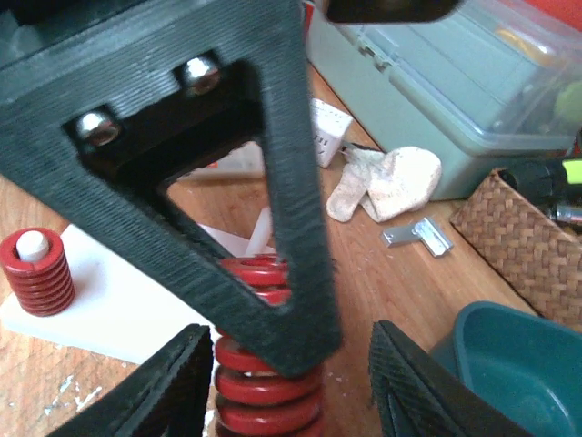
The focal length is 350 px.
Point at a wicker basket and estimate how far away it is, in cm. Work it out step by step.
Position in the image: (536, 247)
Endpoints: (508, 282), (559, 227)
Span in pixels = sqrt((559 - 508)**2 + (282 - 227)**2) = 75 px
Real span ~ 8.1 cm
Distance = focal length * real span / span in pixels = 350 * 8.1 / 75 = 37.8 cm
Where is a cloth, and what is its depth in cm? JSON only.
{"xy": [386, 182], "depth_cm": 41.0}
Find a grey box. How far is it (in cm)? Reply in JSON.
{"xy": [455, 82], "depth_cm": 40.6}
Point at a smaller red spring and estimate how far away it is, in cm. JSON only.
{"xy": [36, 274], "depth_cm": 18.9}
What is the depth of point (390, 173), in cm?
42.2
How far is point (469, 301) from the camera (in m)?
0.368
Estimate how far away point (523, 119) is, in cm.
38.3
